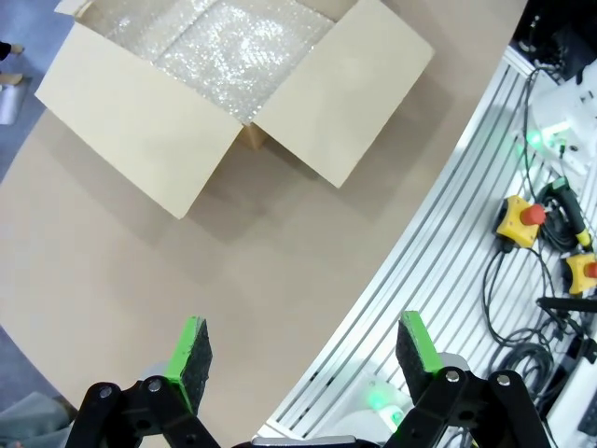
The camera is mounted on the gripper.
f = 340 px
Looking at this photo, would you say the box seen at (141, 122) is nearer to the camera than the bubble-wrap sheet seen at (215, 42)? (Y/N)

Y

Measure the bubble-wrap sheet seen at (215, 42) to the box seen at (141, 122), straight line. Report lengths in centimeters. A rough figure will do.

Approximately 20 centimeters.

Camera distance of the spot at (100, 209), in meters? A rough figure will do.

Close to 0.43 meters.

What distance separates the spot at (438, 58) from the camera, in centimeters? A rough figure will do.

Around 47 centimeters.

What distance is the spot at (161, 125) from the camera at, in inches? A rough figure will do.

14 inches, roughly.

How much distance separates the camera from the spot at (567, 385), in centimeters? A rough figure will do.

I'd say 54 centimeters.

